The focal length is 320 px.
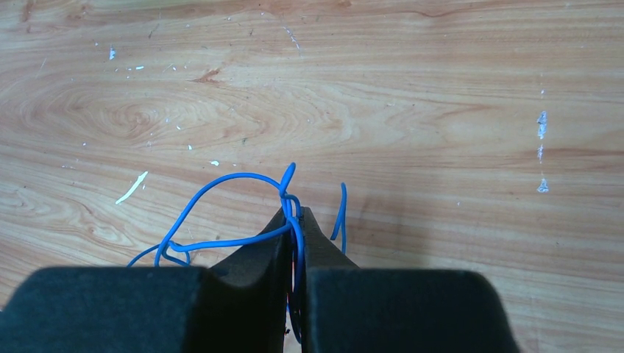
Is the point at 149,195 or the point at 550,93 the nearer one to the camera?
the point at 550,93

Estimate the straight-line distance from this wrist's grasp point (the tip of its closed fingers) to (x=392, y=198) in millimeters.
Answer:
57

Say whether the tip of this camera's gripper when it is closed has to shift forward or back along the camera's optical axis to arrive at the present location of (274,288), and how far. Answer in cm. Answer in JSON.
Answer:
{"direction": "back", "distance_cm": 7.4}

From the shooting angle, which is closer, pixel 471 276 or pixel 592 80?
pixel 471 276

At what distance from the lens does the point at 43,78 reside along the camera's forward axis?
30.7 cm

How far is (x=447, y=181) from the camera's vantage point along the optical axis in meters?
0.166

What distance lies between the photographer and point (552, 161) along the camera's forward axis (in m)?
0.153

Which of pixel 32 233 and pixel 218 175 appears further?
pixel 32 233

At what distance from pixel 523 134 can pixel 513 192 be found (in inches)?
1.21

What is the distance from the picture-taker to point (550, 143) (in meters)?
0.156

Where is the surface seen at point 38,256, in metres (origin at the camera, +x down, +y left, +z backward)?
(0.064, 0.211, -0.245)

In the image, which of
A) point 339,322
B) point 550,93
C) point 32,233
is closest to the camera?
point 339,322

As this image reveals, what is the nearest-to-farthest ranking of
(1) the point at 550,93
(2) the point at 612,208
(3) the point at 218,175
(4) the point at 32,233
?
(2) the point at 612,208, (1) the point at 550,93, (3) the point at 218,175, (4) the point at 32,233

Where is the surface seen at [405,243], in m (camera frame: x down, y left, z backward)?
(0.036, -0.050, -0.165)

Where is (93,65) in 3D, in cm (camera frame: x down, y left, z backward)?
(-10.1, 19.8, -28.7)

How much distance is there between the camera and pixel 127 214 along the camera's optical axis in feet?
0.747

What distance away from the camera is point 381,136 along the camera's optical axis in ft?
0.604

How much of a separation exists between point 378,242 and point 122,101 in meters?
0.235

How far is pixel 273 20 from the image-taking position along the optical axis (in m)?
0.233

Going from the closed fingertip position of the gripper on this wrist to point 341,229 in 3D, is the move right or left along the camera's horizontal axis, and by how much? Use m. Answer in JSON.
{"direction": "right", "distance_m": 0.024}

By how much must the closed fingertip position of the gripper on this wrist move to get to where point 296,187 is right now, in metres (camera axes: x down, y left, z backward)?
(-0.012, 0.001, -0.043)

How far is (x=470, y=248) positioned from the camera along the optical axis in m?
0.155

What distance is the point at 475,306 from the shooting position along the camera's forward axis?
3.1 cm

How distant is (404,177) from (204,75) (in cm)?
16.7

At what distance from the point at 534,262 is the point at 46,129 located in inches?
14.90

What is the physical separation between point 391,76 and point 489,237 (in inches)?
4.18

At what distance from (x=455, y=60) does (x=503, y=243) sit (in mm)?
105
